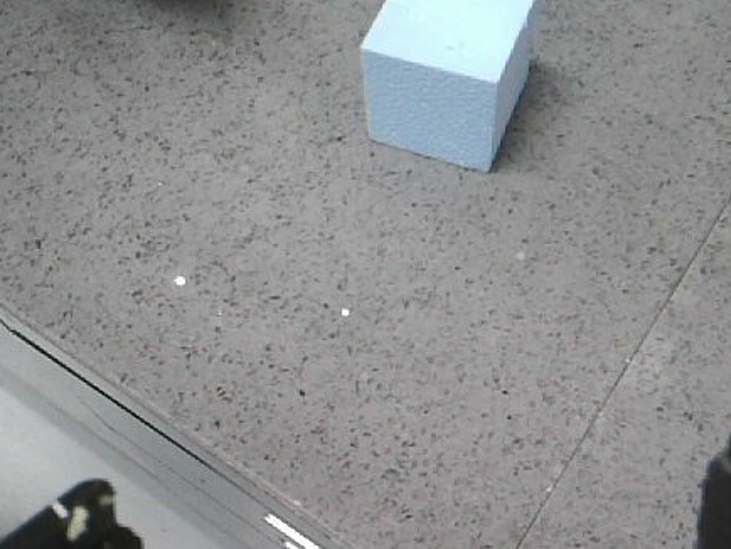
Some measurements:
**Does pixel column 516, row 300 fall at a range of less than 180 mm from the camera? Write 1 for yes and 0 for no.**
0

**Pixel column 194, row 44 is it farther from camera than pixel column 29, row 541? Write 1 for yes and 0 for no.**
1

**With pixel column 566, row 224 as zero, what's the depth of pixel column 0, row 394? (in mm) Reply in plain English.**
Around 794 mm deeper.

**So how far away from us is pixel column 346, row 265 in this picture? (in mm) Reply in plain English.**
It's about 360 mm away.

**Pixel column 7, row 266 — depth? (in mm) Reply in plain English.**
Looks like 368 mm.

